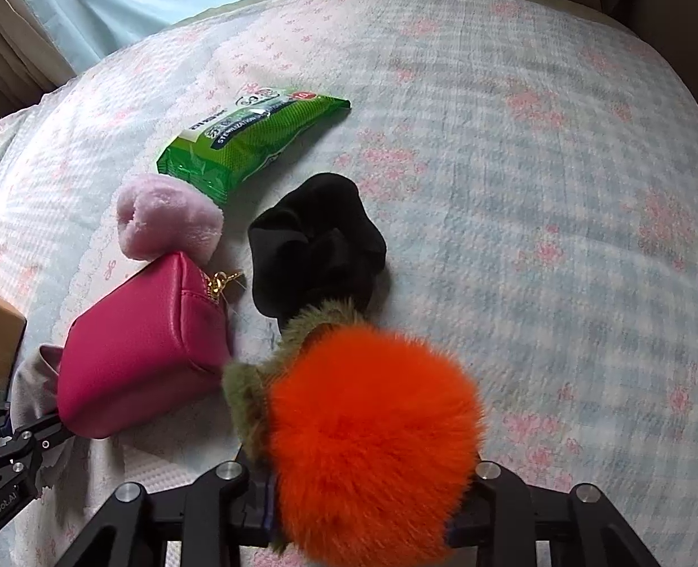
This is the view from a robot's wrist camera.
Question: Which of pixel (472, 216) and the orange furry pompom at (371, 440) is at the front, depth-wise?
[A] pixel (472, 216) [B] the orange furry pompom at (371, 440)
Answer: B

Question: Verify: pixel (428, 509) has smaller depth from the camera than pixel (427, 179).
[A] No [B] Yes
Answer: B

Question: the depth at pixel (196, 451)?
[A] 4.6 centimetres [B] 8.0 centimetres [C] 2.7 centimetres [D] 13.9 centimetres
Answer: D

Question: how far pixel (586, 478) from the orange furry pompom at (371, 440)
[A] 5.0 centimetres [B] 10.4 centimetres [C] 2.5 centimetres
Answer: B

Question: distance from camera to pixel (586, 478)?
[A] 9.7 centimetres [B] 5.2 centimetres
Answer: A

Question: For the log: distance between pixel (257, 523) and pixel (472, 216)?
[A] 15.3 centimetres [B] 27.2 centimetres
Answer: A

